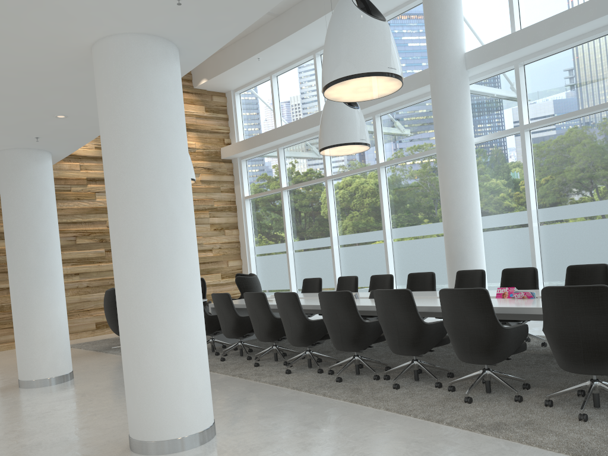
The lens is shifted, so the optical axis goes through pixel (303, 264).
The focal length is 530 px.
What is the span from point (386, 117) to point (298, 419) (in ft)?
26.8

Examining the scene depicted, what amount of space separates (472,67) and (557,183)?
2412mm

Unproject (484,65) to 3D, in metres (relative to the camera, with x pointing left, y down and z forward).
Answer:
(-3.04, -3.34, 8.85)

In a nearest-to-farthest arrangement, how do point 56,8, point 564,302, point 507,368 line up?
1. point 56,8
2. point 564,302
3. point 507,368

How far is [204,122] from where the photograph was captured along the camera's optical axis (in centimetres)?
1425

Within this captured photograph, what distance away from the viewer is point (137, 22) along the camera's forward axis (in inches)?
145

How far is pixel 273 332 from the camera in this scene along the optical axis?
6.70 meters

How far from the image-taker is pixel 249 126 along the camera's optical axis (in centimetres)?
1445

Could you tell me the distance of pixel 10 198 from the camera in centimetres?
678

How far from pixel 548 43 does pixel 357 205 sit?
5.01 m

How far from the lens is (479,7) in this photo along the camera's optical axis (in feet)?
30.6

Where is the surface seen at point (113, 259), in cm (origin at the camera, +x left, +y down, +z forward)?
(145, -4, 401)

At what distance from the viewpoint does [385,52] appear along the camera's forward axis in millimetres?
5301

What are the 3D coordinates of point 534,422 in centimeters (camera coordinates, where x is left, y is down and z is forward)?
(-166, 114, 380)

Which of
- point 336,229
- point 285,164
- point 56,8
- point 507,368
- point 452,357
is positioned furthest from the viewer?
point 285,164

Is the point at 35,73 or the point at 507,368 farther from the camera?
the point at 507,368

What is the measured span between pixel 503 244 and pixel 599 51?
130 inches

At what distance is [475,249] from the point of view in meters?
8.94

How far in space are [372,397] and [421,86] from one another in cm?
682

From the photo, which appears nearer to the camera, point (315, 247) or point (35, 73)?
point (35, 73)

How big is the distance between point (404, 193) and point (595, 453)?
26.8 feet

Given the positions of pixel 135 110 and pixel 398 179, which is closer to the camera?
pixel 135 110

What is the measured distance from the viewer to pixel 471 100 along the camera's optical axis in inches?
377
